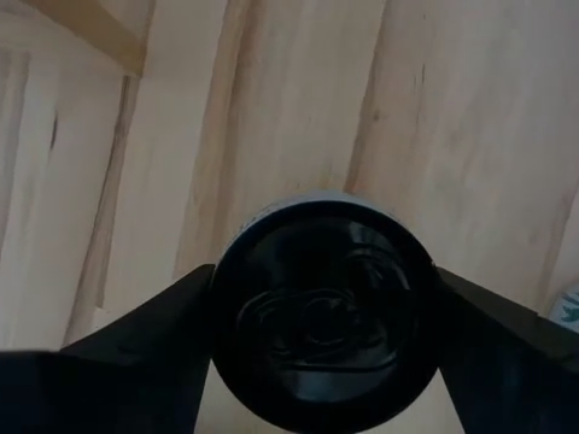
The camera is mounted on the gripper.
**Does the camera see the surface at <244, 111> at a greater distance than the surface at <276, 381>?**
yes

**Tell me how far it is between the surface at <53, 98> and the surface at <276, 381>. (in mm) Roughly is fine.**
234

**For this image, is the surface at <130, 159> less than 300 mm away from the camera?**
yes

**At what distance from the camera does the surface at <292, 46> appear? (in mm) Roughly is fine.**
236

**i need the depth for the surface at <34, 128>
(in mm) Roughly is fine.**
243

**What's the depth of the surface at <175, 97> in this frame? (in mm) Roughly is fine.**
240

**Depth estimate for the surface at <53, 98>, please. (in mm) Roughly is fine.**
242

